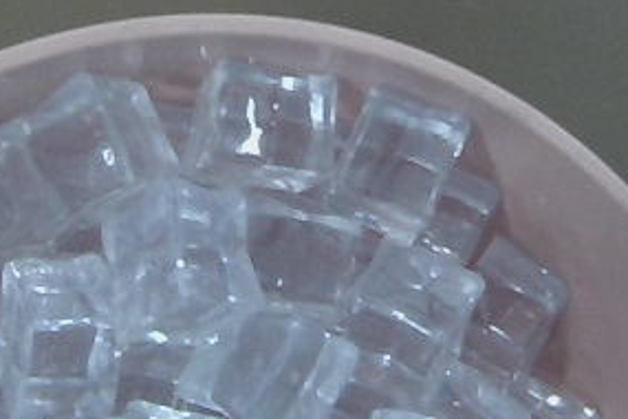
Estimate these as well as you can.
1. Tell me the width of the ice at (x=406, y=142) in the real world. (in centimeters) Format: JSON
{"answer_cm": 2.0}
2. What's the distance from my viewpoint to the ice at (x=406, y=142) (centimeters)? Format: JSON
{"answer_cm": 19.4}
